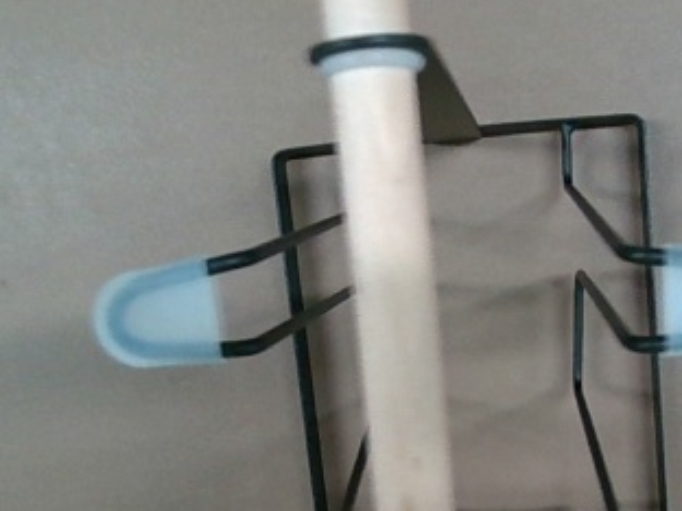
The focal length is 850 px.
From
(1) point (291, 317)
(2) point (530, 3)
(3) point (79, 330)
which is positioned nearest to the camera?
(2) point (530, 3)

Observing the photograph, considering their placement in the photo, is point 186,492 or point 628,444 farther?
point 186,492

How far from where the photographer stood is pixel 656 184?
291 mm

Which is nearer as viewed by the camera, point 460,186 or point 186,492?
point 460,186

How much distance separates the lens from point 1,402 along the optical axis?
35.1cm

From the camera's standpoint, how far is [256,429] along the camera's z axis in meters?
0.33

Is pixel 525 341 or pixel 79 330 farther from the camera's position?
pixel 79 330

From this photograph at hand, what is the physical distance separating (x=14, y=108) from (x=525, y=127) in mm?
191

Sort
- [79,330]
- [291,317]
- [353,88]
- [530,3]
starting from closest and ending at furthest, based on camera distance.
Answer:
[353,88]
[530,3]
[291,317]
[79,330]

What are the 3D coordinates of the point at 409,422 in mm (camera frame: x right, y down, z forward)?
(11, 27, 134)

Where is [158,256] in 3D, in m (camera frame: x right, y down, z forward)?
(-0.067, 0.001, 0.333)

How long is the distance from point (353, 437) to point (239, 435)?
0.04m

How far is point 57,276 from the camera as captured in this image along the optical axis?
0.34 meters

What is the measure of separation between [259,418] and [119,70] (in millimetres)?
139

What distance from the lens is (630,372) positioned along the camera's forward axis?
29.7cm

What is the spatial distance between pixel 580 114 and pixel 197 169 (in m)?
0.14

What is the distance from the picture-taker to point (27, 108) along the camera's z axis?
1.115ft

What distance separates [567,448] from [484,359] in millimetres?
46

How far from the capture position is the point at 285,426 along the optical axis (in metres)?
0.33

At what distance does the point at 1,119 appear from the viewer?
1.124 ft

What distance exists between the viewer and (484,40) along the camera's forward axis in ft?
0.99

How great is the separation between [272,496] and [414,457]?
20.9cm

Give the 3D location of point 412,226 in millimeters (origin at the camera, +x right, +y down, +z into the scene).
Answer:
(11, -4, 134)
